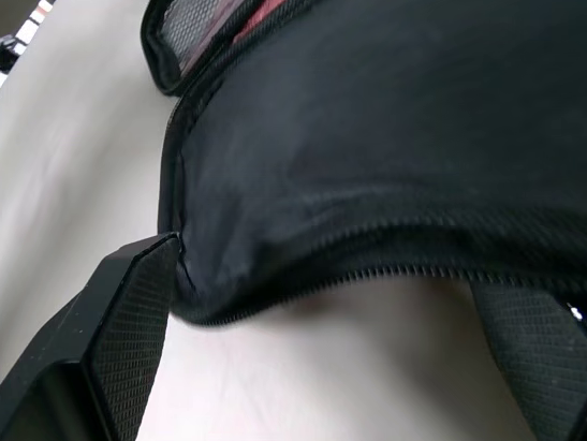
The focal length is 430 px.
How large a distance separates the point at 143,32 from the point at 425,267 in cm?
25.8

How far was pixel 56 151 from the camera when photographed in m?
0.33

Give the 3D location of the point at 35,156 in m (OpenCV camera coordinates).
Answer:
(-0.221, -0.055, 0.347)

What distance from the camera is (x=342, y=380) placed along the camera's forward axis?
4.86 inches

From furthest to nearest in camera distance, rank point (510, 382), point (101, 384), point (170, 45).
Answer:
point (170, 45)
point (510, 382)
point (101, 384)

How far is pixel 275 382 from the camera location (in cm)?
13.7

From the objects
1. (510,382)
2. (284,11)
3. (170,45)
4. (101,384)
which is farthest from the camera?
(170,45)

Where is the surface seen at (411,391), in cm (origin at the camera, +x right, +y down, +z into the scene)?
(2.9, 4.3, 10.8)

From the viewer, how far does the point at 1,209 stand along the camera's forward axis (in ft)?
1.13

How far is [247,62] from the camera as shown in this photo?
0.540 ft

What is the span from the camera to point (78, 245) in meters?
0.25

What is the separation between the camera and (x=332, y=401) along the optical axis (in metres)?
0.12

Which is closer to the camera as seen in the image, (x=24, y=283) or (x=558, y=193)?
(x=558, y=193)

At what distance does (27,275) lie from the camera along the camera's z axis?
0.906 ft

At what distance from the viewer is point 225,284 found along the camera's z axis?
0.12 meters

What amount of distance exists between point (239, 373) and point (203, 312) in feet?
0.12

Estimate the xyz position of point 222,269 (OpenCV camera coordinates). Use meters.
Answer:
(-0.021, 0.014, 0.124)

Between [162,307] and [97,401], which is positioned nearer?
[97,401]

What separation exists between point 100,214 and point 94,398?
0.700 feet

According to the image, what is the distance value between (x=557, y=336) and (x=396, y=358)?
0.163ft

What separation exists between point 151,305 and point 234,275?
0.122 ft

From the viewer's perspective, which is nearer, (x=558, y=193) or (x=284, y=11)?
(x=558, y=193)
